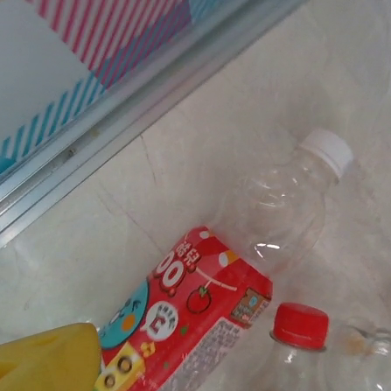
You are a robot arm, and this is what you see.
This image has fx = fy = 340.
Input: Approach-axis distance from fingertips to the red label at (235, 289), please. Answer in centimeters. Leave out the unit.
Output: 6.3
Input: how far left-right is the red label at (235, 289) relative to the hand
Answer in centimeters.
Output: left 0.6
